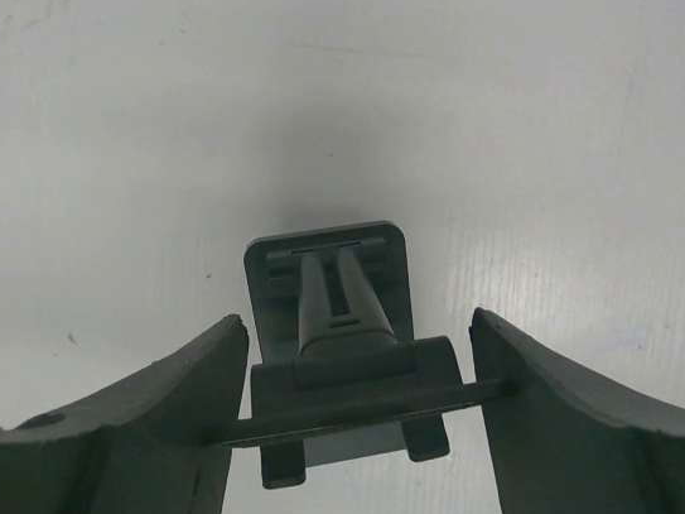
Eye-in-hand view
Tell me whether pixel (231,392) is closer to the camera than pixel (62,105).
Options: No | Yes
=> Yes
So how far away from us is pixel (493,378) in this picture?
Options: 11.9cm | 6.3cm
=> 11.9cm
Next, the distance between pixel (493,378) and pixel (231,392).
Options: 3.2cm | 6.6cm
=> 6.6cm
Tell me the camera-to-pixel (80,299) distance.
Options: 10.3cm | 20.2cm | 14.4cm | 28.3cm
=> 28.3cm
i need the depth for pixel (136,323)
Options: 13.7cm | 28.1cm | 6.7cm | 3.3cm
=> 28.1cm
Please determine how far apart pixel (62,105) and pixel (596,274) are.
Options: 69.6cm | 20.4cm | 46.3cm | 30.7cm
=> 30.7cm
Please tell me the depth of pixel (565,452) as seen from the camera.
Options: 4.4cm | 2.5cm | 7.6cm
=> 7.6cm
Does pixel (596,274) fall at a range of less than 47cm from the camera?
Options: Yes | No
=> Yes
